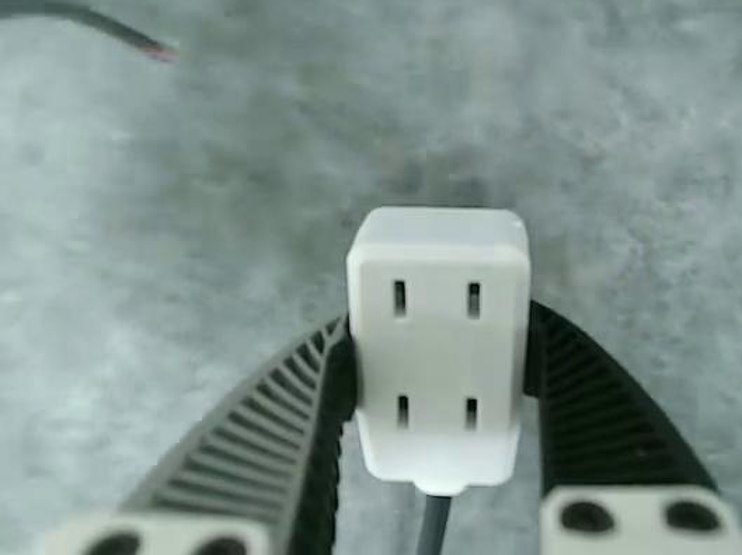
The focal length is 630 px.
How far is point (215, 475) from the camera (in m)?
0.083
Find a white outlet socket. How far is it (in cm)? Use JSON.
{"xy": [439, 268], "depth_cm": 10.6}
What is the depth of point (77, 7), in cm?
13.1
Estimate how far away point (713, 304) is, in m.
0.140
